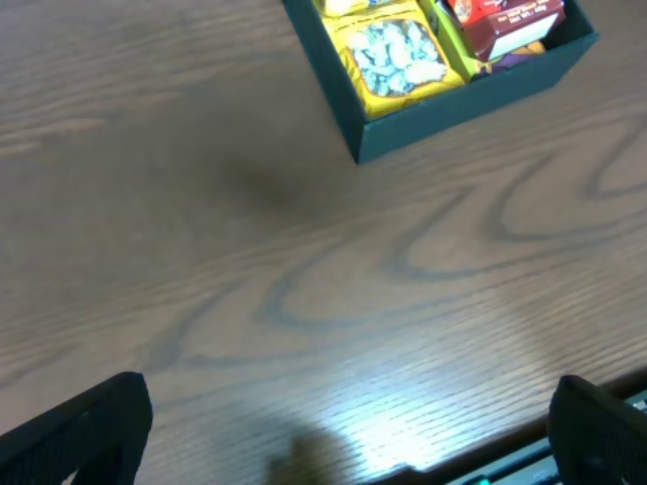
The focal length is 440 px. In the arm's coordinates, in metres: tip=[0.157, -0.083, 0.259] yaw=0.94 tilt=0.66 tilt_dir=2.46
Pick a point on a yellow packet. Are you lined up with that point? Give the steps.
Yellow packet: at (394, 59)
Spot straight below the gripper: (332, 350)
Error right in the picture ≈ 0.050 m
Error up in the picture ≈ 0.241 m
Picture right, in the arm's axes = (cos(yaw), sin(yaw)) = (cos(0.94), sin(0.94)) = (0.590, 0.808)
Picture up, in the arm's axes = (-sin(yaw), cos(yaw)) = (-0.808, 0.590)
Move = error right × picture right + error up × picture up = 0.050 × (0.590, 0.808) + 0.241 × (-0.808, 0.590) = (-0.165, 0.183) m
Goal = tip + move = (0.157, -0.083) + (-0.165, 0.183) = (-0.008, 0.100) m
Distance to move = √((-0.165)² + 0.183²) = 0.246 m
Lined up (within 0.02 m)? 0.246 ≥ 0.02, so no
